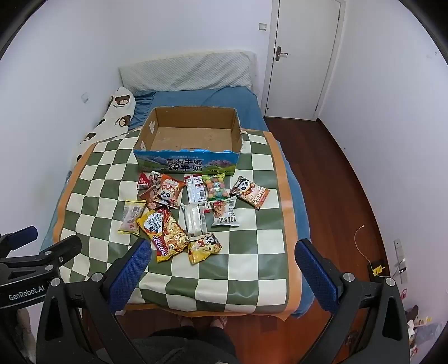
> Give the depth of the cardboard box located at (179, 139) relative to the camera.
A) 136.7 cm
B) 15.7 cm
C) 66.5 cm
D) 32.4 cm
C) 66.5 cm
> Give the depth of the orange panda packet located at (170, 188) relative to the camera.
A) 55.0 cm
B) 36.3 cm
A) 55.0 cm
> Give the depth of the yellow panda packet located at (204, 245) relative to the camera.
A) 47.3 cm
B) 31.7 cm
A) 47.3 cm
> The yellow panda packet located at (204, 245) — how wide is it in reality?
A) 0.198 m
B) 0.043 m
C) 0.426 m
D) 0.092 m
D) 0.092 m
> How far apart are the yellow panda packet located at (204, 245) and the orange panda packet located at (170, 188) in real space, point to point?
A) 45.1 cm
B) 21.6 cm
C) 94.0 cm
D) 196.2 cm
B) 21.6 cm
